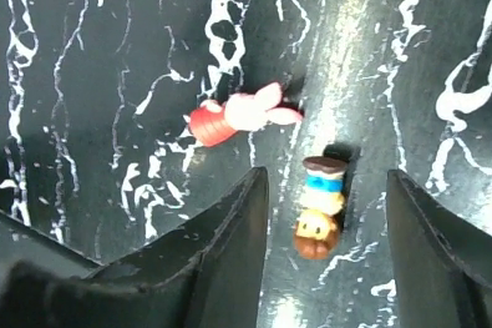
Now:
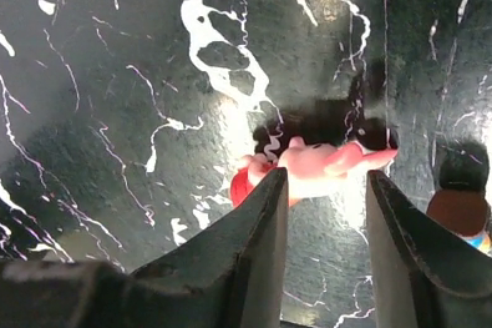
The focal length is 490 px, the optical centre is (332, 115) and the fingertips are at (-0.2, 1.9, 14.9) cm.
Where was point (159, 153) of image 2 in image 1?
[152, 98]
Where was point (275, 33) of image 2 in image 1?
[259, 20]
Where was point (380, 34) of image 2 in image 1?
[313, 32]
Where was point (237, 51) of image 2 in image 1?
[233, 28]
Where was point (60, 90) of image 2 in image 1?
[114, 36]
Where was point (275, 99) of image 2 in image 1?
[244, 66]
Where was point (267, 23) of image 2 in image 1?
[256, 13]
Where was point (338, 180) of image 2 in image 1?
[259, 119]
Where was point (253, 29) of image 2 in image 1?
[247, 16]
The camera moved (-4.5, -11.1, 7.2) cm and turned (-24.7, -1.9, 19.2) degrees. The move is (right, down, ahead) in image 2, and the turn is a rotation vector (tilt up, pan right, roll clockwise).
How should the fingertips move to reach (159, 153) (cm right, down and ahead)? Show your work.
Match in image 1: (152, 98)
Lens distortion: small
Without the rotation = (152, 98) rotated by (24.7, 1.9, -19.2) degrees = (123, -59)
Parallax in y = -59 - 153 = -212 px
Pixels from centre = -59 - 115 = -174 px
Depth = (focal length × move down - pixels from centre × move ahead) / parallax = (490 × (-11.1) - (-174) × 7.2) / (-212) = (-5439 - (-1252.8)) / (-212) = -4186.2 / (-212) = 19.7 cm
Right of the camera = (x - centre x) × depth / focal length = (159 - 332) × 19.7 / 490 = -7.0 cm
Down from the camera = (y - centre y) × depth / focal length = (153 - 115) × 19.7 / 490 = 1.5 cm
Offset = (right, down, depth) - fingertips = (-7.0, 1.5, 19.7) - (-0.2, 1.9, 14.9) = (-6.8, -0.4, 4.8) cm
Is that point where the fingertips would close? no
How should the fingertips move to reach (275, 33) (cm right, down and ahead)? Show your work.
Match in image 1: (259, 20)
Lens distortion: small
Without the rotation = (259, 20) rotated by (24.7, 1.9, -19.2) degrees = (191, -195)
Parallax in y = -195 - 33 = -228 px
Pixels from centre = -195 - 115 = -310 px
Depth = (focal length × move down - pixels from centre × move ahead) / parallax = (490 × (-11.1) - (-310) × 7.2) / (-228) = (-5439 - (-2232)) / (-228) = -3207 / (-228) = 14.1 cm
Right of the camera = (x - centre x) × depth / focal length = (275 - 332) × 14.1 / 490 = -1.6 cm
Down from the camera = (y - centre y) × depth / focal length = (33 - 115) × 14.1 / 490 = -2.4 cm
Offset = (right, down, depth) - fingertips = (-1.6, -2.4, 14.1) - (-0.2, 1.9, 14.9) = (-1.4, -4.3, -0.8) cm
Is that point where the fingertips would close? no
